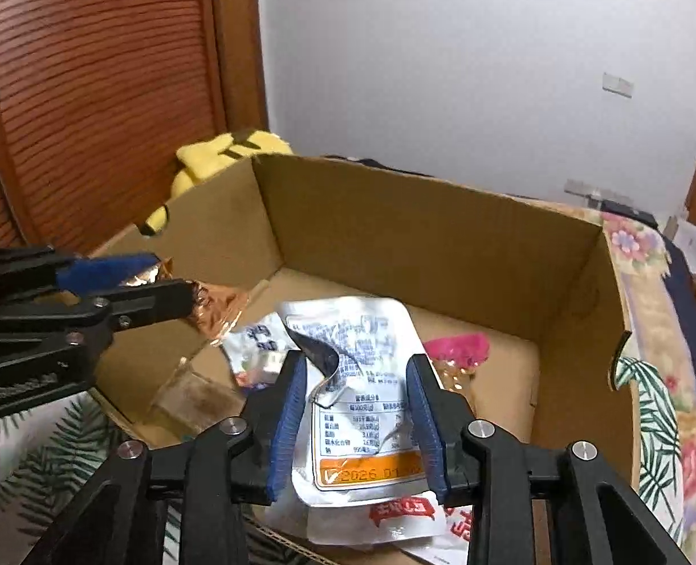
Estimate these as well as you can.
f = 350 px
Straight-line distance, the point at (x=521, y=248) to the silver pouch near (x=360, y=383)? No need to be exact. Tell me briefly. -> My estimate is 7 inches.
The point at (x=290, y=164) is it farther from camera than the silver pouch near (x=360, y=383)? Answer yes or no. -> Yes.
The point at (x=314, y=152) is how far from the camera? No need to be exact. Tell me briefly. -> About 82 inches from the camera.
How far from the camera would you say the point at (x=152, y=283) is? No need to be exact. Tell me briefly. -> I'd estimate 5 inches.
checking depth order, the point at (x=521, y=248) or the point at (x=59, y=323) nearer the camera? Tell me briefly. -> The closer one is the point at (x=59, y=323).
